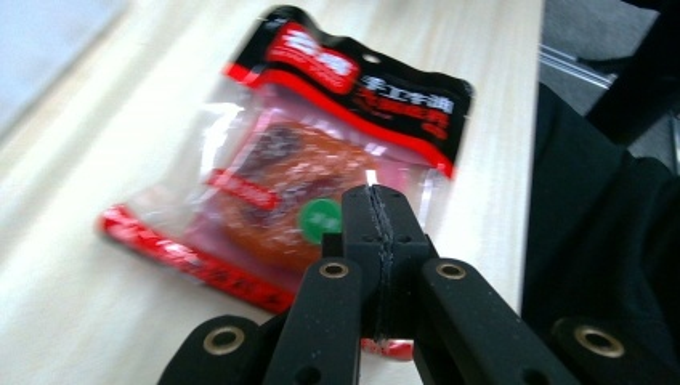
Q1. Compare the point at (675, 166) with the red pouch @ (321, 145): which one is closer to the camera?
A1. The red pouch @ (321, 145)

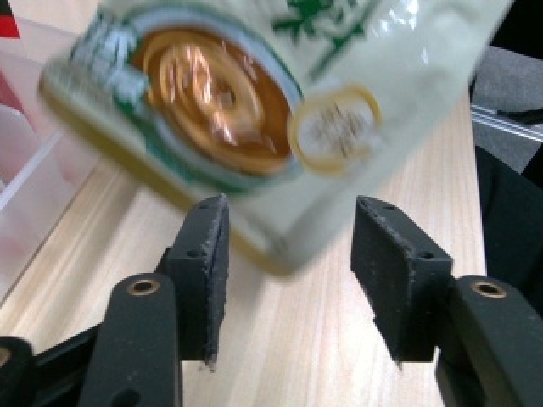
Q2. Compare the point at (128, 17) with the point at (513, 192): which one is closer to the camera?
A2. The point at (128, 17)

